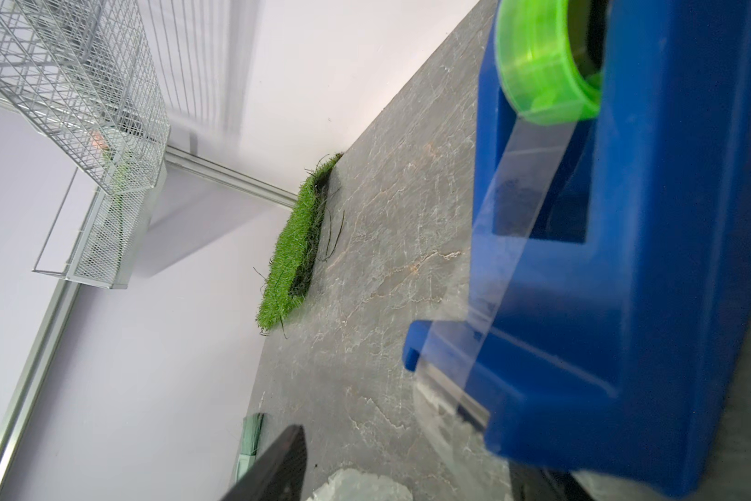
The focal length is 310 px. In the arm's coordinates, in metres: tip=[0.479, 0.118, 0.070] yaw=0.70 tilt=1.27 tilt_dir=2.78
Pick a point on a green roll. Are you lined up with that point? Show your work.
Green roll: pixel (549, 61)
Going straight down, the gripper lands at: (524, 452)
Gap right in the picture ≈ 0.076 m
Gap up in the picture ≈ 0.065 m
Picture right, in the arm's axes = (cos(yaw), sin(yaw)) = (cos(0.70), sin(0.70)) = (0.765, 0.644)
Picture up, in the arm's axes = (-sin(yaw), cos(yaw)) = (-0.644, 0.765)
Move = gap right × picture right + gap up × picture up = 0.076 × (0.765, 0.644) + 0.065 × (-0.644, 0.765) = (0.016, 0.099) m
New position = tip + move = (0.479, 0.118) + (0.016, 0.099) = (0.495, 0.217) m
Length of the move = √(0.016² + 0.099²) = 0.100 m
Lined up (within 0.02 m)? 0.100 ≥ 0.02, so no
